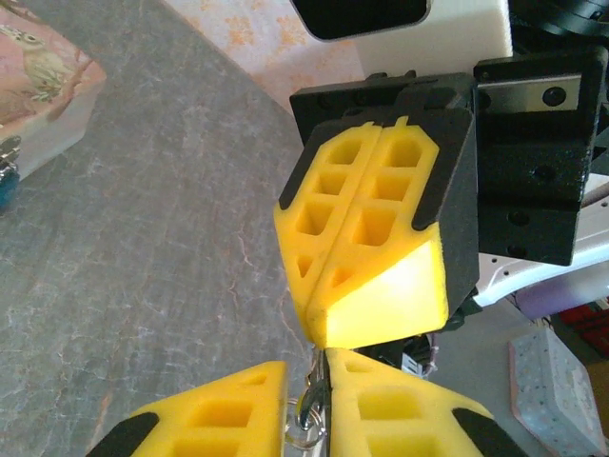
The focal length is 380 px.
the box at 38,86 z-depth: 29.4cm
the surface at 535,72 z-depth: 11.1cm
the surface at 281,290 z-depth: 45.5cm
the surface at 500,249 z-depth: 13.7cm
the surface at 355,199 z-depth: 10.1cm
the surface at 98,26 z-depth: 49.3cm
